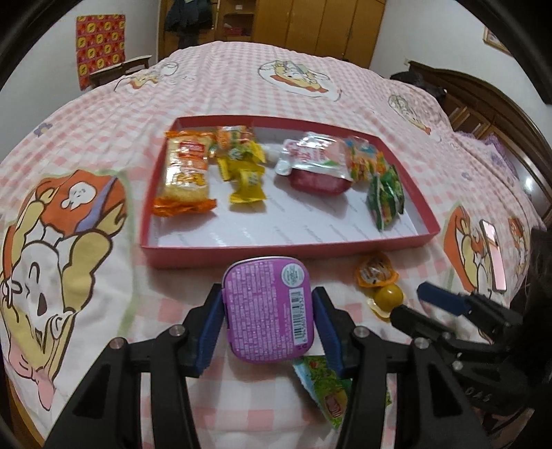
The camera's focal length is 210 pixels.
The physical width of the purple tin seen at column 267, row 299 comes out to 4.6 centimetres.
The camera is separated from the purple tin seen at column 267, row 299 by 10.5 centimetres.
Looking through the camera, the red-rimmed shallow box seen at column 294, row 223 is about 18.1 centimetres away.
